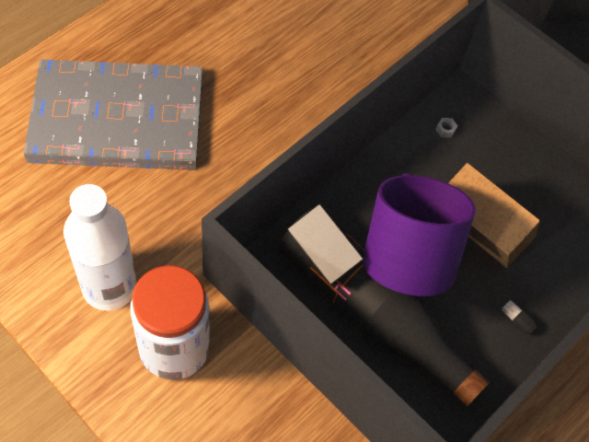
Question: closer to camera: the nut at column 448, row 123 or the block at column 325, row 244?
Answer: The block is in front.

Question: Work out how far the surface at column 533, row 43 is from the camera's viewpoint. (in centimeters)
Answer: Close to 93.1 centimetres.

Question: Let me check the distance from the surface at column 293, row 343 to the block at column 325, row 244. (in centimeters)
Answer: Estimated: 9.5 centimetres.

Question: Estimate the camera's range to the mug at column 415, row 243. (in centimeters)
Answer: Roughly 78.3 centimetres from the viewpoint.

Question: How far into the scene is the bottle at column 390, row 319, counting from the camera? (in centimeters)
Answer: 82.7 centimetres, roughly.

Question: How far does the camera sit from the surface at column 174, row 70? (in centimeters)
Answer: The depth is 98.9 centimetres.

